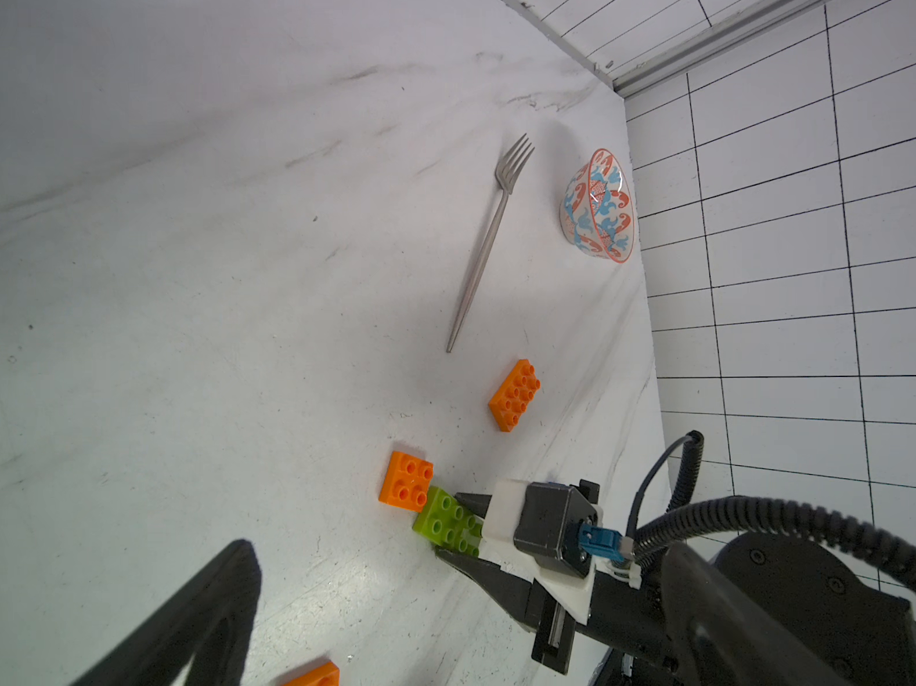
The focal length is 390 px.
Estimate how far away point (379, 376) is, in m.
0.265
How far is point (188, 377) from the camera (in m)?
0.185
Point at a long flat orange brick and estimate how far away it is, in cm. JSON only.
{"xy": [515, 395], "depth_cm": 35.4}
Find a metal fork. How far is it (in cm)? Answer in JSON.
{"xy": [481, 255], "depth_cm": 34.6}
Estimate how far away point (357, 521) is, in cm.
24.5
